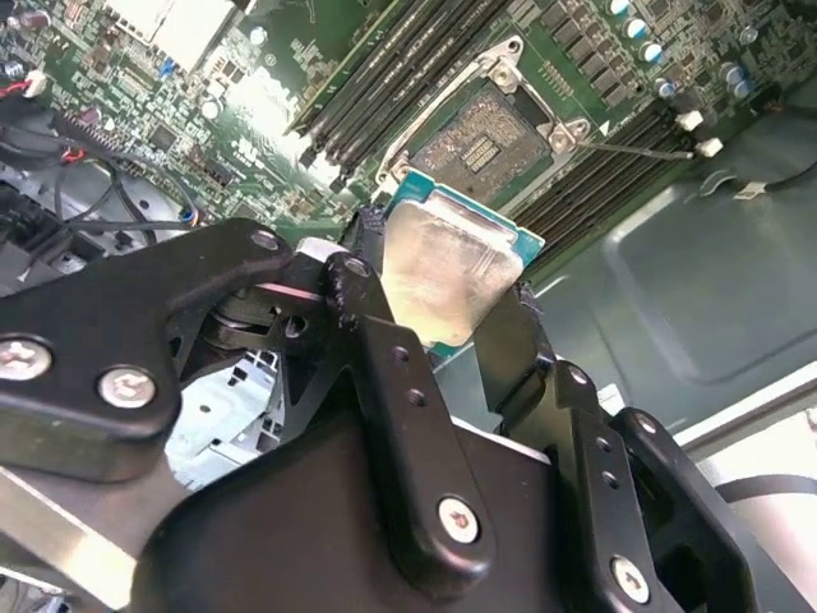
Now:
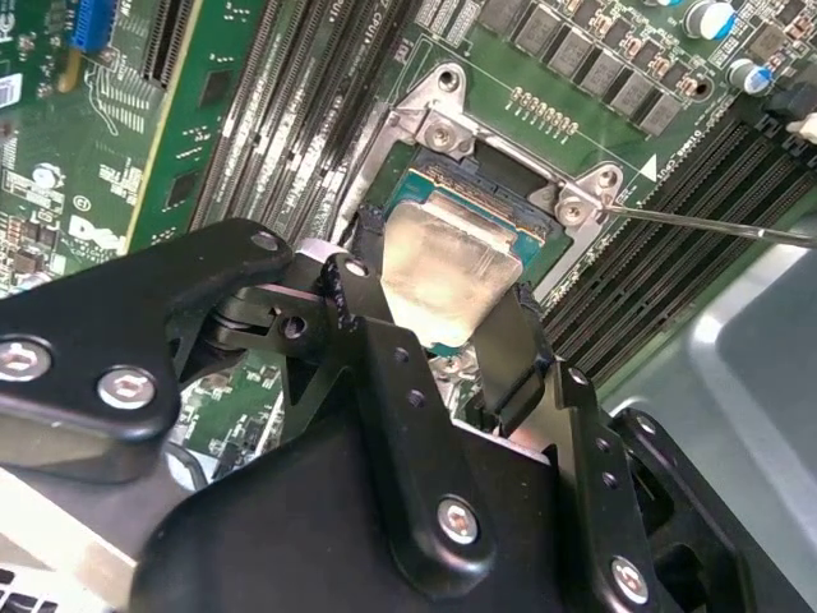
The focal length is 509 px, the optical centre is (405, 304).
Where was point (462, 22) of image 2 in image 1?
[530, 16]
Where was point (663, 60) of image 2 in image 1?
[623, 67]
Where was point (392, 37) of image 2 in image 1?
[491, 14]
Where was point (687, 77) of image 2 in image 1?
[633, 80]
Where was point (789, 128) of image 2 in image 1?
[676, 119]
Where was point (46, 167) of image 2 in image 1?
[259, 31]
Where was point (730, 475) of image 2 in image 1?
[611, 304]
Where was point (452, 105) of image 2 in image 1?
[511, 61]
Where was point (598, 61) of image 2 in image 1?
[592, 58]
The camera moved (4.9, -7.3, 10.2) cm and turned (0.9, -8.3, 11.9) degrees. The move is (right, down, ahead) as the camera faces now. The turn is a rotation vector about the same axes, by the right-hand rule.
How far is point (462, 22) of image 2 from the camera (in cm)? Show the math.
Same point in image 1: (530, 16)
Lens distortion: small
Without the rotation = (530, 16) rotated by (-0.9, 8.3, -11.9) degrees = (545, -12)
Parallax in x = 545 - 462 = 83 px
Pixels from centre = 545 - 405 = 140 px
Depth = (focal length * move right - pixels from centre * move ahead) / parallax = (509 * 4.9 - 140 * 10.2) / 83 = (2494.1 - 1428) / 83 = 1066.1 / 83 = 12.8 cm
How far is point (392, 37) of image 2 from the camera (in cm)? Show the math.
Same point in image 1: (491, 14)
Lens distortion: small
Without the rotation = (491, 14) rotated by (-0.9, 8.3, -11.9) degrees = (504, -2)
Parallax in x = 504 - 392 = 112 px
Pixels from centre = 504 - 405 = 99 px
Depth = (focal length * move right - pixels from centre * move ahead) / parallax = (509 * 4.9 - 99 * 10.2) / 112 = (2494.1 - 1009.8) / 112 = 1484.3 / 112 = 13.3 cm
